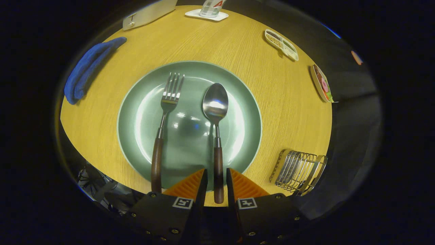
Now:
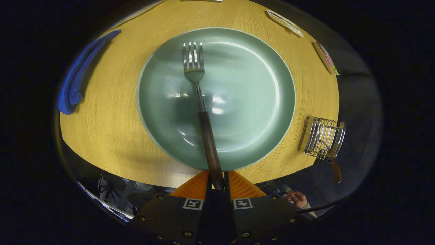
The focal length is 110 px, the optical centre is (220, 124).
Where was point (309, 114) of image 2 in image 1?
[287, 146]
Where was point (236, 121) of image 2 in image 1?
[192, 149]
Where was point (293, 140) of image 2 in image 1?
[263, 172]
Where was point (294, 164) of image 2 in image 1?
hidden
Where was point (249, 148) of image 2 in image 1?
hidden
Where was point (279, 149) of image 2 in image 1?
hidden
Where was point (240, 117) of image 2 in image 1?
[196, 146]
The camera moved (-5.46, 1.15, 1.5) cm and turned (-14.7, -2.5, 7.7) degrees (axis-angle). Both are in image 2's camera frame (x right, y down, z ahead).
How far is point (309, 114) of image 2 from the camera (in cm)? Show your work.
Match in image 1: (287, 146)
Lens distortion: too large to triangulate
Depth ≈ 21.5 cm
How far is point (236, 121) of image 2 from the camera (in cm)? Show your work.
Match in image 1: (192, 149)
Lens distortion: too large to triangulate
Depth ≈ 15.1 cm
